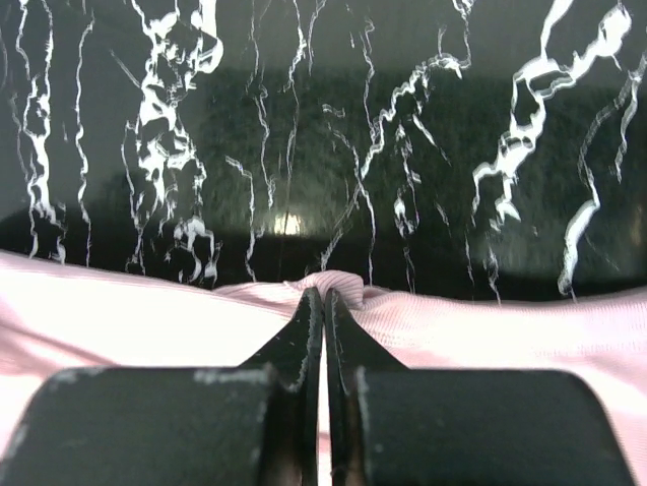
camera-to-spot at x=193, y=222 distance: 26.4 cm
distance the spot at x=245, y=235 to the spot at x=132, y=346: 9.6 cm
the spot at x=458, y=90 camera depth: 21.0 cm
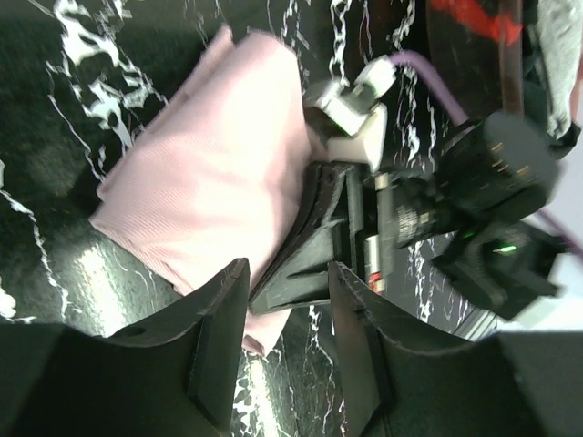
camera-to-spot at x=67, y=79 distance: 19.1 cm
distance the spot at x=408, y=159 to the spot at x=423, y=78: 10.3 cm
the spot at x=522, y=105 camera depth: 35.5 cm
